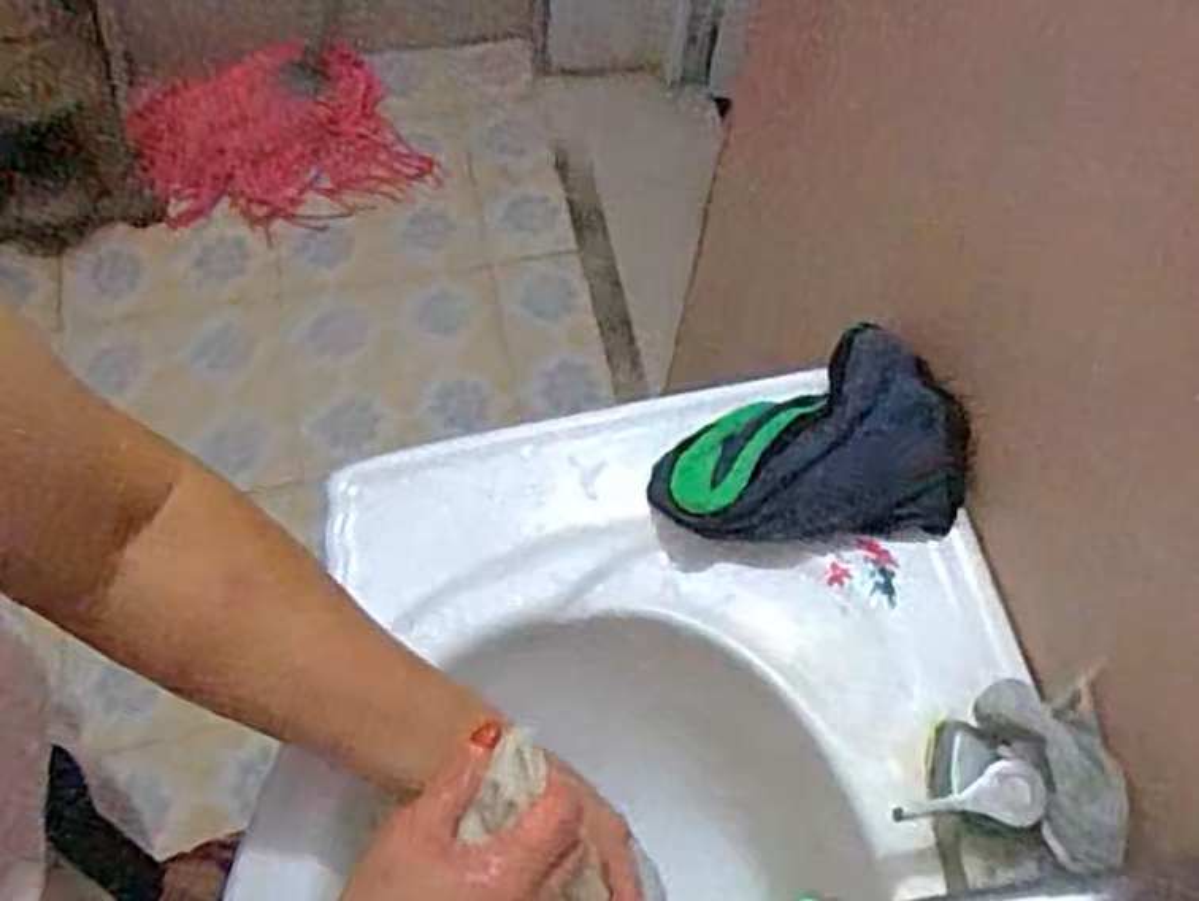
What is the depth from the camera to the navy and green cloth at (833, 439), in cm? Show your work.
Opposite edges: (652, 465), (971, 465)
Physical span across the line of sight ≈ 17.5 cm
Span in pixels = 971 − 652 = 319 px
Focal length ≈ 1120 px
Distance from the camera = focal length × physical span / span in pixels = 1120 × 17.5 / 319 = 61.4 cm
